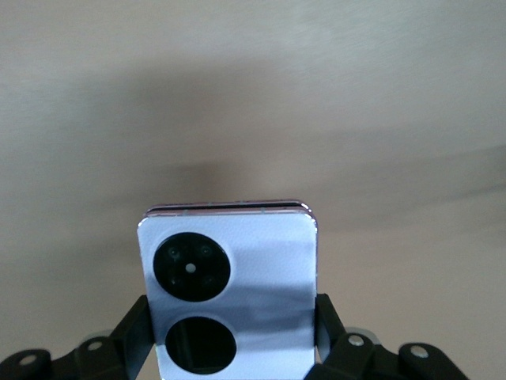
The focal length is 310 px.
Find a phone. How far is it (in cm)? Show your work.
Position in the image: (229, 268)
Edge pixels: (146, 290), (315, 290)
Size in pixels = 315 - 146 = 169 px
Real size ≈ 7.3 cm
Depth = focal length · real size / size in pixels = 310 · 7.3 / 169 = 13.4 cm
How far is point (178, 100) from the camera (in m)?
0.227
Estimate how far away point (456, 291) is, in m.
0.294
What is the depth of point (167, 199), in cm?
25.6
